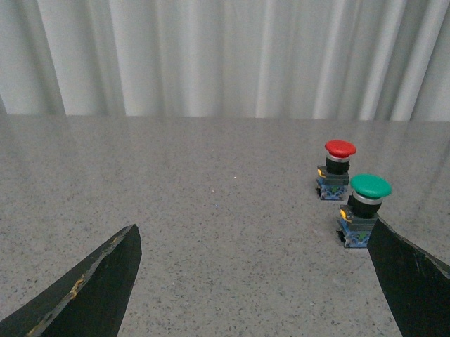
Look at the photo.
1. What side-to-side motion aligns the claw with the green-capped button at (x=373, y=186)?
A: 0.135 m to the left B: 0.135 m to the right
B
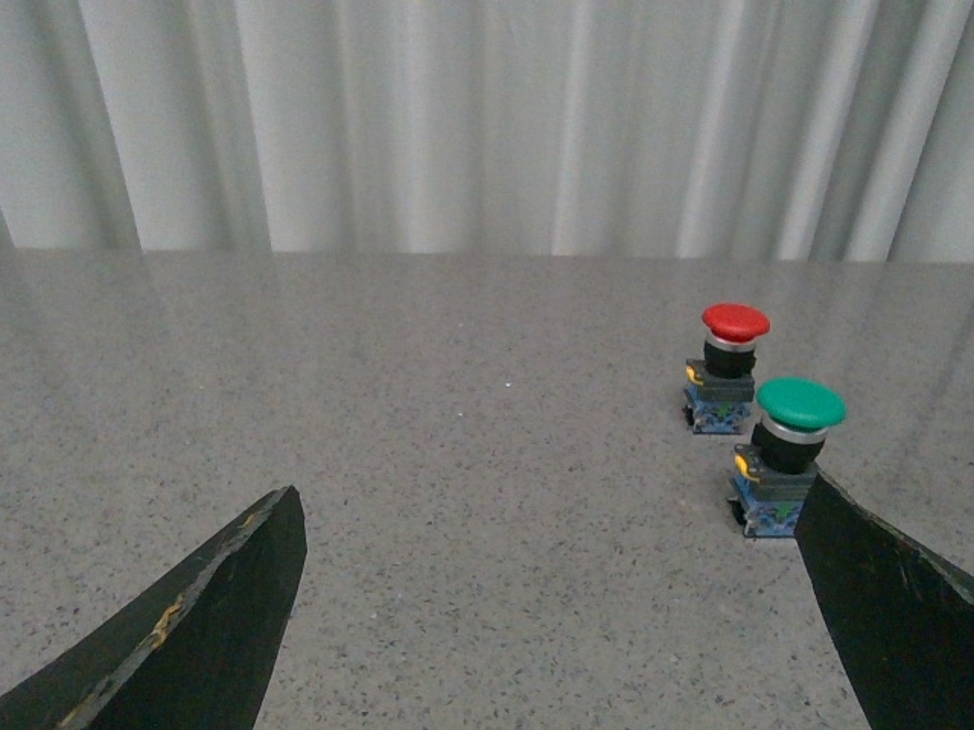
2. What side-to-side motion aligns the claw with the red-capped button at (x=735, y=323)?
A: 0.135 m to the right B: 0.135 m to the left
A
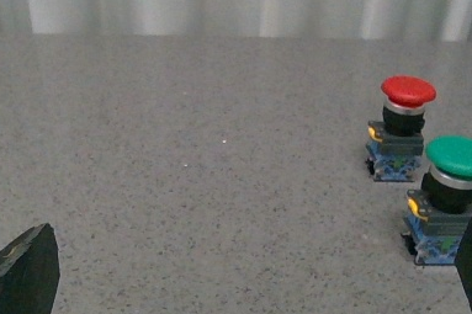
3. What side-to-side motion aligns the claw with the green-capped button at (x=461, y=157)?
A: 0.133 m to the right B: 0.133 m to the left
A
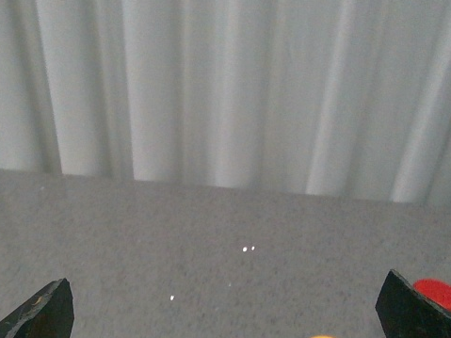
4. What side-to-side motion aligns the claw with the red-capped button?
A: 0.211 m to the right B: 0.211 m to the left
A
